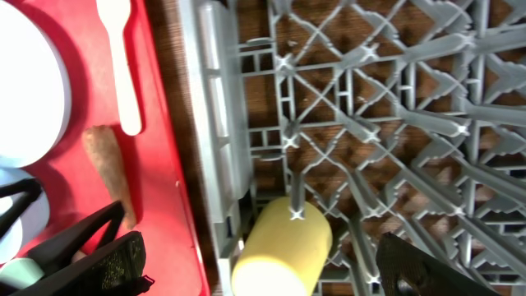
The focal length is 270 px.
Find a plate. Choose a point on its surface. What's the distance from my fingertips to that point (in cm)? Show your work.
Where the fingertips would meet: pixel (259, 245), depth ≈ 9.5 cm
Plate: pixel (35, 89), depth ≈ 29.9 cm
Ahead = object depth - fingertip depth = 29.9 - 9.5 = 20.4 cm
Right of the fingertips ≈ -25.5 cm
Down from the fingertips ≈ -10.1 cm
Total distance = √(ahead² + right² + down²) = √(20.4² + (-25.5)² + (-10.1)²) = 34.2 cm
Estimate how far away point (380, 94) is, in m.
0.222
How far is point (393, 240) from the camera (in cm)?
8.5
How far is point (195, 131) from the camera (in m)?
0.284
